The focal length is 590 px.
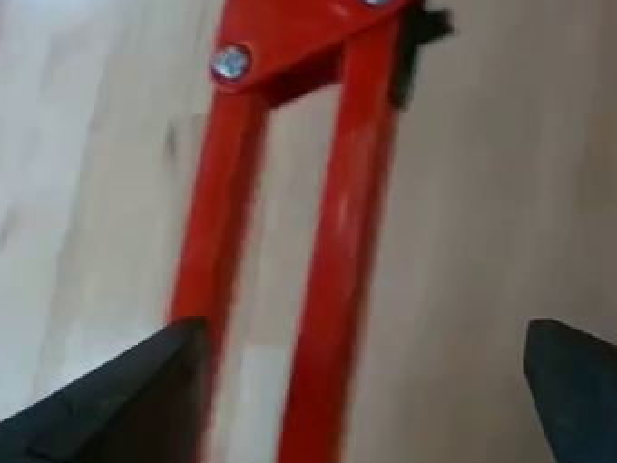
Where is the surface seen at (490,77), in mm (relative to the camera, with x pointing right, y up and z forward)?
(44, 37, 141)

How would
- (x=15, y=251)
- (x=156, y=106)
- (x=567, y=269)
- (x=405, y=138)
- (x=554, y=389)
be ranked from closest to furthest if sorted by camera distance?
(x=554, y=389), (x=567, y=269), (x=405, y=138), (x=156, y=106), (x=15, y=251)

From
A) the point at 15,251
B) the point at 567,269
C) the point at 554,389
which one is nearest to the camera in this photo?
the point at 554,389

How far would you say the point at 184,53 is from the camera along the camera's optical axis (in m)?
0.21

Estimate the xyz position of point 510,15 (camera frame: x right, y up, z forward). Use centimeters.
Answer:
(4.9, 5.3, 14.3)

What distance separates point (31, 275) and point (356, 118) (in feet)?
0.55

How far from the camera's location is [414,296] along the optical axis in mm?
135

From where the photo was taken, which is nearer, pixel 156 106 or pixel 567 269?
pixel 567 269

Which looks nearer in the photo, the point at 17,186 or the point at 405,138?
the point at 405,138

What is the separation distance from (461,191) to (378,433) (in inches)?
2.30

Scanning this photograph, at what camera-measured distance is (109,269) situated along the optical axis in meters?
0.20

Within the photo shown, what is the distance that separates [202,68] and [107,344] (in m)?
0.10

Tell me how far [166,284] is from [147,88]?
7.8 centimetres

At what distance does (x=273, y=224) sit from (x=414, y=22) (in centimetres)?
7.2

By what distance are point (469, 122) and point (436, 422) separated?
70 millimetres

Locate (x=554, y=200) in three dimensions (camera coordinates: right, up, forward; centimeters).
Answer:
(5.2, 0.7, 12.4)

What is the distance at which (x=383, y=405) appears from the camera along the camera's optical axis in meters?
0.13

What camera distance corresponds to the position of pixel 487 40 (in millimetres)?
145

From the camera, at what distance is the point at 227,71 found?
0.12m

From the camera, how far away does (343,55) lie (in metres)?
0.11

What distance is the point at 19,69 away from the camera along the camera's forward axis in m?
0.28

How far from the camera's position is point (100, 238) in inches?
8.09

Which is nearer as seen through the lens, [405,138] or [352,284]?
[352,284]
